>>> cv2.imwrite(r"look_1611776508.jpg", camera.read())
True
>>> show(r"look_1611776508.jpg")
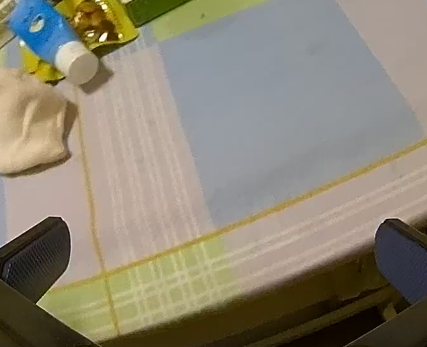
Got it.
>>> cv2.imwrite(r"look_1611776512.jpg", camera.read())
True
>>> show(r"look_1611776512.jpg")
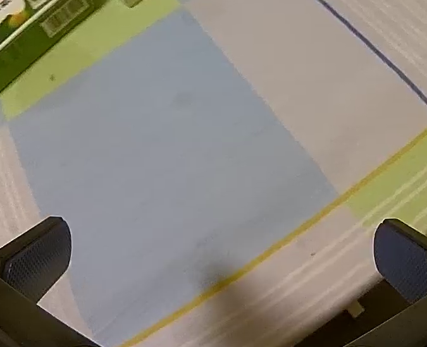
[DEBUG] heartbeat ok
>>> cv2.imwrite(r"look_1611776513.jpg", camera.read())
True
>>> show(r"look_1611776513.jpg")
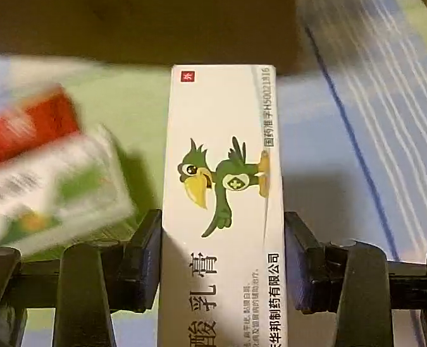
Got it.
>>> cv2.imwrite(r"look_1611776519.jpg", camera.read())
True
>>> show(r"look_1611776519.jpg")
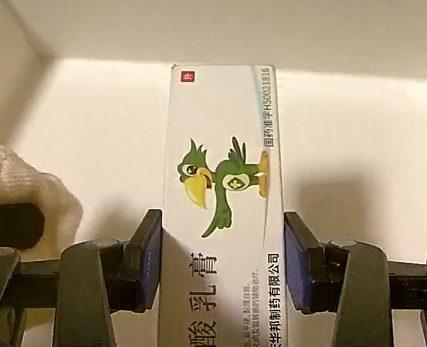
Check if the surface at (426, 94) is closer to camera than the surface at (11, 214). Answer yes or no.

No

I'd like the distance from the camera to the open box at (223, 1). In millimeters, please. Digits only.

280

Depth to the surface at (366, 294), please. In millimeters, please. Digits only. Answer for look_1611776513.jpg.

78

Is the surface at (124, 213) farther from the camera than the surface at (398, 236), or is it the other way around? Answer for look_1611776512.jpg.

surface at (124, 213)

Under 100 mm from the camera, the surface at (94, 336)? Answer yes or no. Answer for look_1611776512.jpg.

No

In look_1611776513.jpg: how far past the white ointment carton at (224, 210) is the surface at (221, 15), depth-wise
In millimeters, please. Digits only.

120

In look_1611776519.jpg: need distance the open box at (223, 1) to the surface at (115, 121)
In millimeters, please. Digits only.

121

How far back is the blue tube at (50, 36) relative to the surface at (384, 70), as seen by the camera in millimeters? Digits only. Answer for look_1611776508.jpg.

54

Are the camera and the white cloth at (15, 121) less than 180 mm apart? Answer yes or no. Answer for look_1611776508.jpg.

No

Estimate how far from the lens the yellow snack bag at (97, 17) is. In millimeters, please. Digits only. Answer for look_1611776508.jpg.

387

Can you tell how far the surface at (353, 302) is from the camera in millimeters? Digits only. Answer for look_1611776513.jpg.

76

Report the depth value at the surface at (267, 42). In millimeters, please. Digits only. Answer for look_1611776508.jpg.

353

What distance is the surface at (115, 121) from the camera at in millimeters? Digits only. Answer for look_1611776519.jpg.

341

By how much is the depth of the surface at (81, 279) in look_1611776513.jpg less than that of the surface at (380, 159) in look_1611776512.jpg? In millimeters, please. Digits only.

160

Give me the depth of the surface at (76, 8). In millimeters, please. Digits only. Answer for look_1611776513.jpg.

272

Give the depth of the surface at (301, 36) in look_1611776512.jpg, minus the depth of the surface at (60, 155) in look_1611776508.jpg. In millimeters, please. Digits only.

-52

